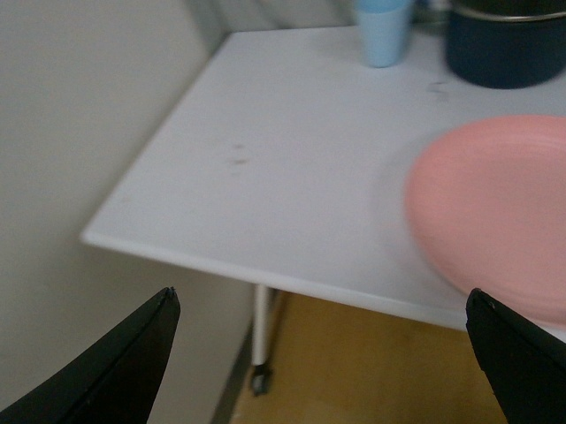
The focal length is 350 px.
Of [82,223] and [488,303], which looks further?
[82,223]

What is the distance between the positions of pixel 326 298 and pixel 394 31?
37.3 cm

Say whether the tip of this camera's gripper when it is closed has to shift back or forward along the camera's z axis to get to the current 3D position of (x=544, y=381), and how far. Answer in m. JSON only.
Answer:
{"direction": "back", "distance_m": 0.029}

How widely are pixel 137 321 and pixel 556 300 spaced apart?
1.081 ft

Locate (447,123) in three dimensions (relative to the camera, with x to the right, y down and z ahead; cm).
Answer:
(20.3, -11.5, 43.1)

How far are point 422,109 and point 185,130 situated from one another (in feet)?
1.14

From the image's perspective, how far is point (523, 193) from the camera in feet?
1.15

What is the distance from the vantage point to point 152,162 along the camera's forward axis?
52.2cm

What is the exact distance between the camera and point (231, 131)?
0.52m

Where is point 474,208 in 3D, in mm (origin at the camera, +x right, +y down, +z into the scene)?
(193, -9, 353)

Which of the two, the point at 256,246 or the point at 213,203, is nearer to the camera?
the point at 256,246

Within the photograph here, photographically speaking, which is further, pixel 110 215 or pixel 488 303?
pixel 110 215

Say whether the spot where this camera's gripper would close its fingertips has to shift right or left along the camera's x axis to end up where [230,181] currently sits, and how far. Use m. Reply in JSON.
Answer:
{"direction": "left", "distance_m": 0.077}

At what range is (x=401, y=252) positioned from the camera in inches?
13.53

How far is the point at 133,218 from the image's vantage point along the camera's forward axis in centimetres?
46.2

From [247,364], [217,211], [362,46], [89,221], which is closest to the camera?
[217,211]

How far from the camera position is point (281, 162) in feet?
1.50

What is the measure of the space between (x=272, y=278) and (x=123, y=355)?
288 mm

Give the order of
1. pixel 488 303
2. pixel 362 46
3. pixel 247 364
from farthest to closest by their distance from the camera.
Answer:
pixel 247 364
pixel 362 46
pixel 488 303

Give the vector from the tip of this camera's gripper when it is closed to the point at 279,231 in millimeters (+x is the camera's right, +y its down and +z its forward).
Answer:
(-13, -5, 291)

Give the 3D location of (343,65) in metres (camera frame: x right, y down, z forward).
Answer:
(0.094, -0.236, 0.547)

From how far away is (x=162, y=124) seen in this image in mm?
571

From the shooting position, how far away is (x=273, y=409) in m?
0.94

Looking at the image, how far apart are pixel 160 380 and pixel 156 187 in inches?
16.79

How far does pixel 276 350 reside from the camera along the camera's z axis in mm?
1020

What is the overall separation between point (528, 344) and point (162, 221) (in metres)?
0.42

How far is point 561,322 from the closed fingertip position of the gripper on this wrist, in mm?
267
